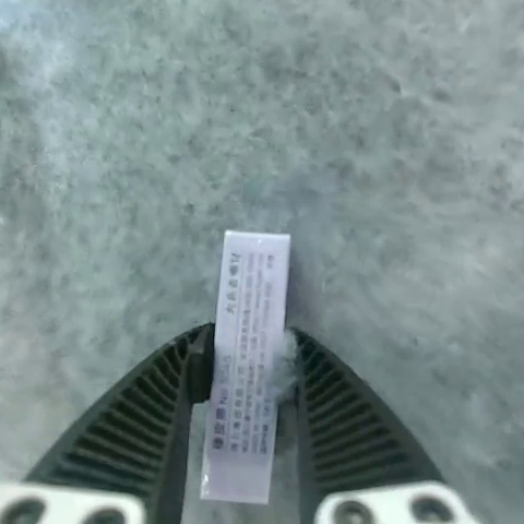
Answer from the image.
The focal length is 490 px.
Determine whether the narrow white label is narrower than 0.03 m. Reply YES or NO.
=> YES.
